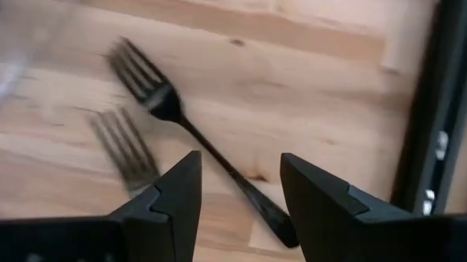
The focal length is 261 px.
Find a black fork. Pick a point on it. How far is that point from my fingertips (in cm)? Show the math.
Where the fingertips would meet: pixel (248, 161), depth ~ 10.9 cm
Black fork: pixel (166, 105), depth ~ 16.6 cm
Ahead = object depth - fingertip depth = 16.6 - 10.9 = 5.7 cm
Right of the fingertips ~ -4.7 cm
Down from the fingertips ~ -2.6 cm
Distance = sqrt(ahead**2 + right**2 + down**2) = sqrt(5.7**2 + (-4.7)**2 + (-2.6)**2) = 7.8 cm
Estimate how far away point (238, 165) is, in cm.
17.0
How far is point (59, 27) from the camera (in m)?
0.16
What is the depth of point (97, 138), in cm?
16.7
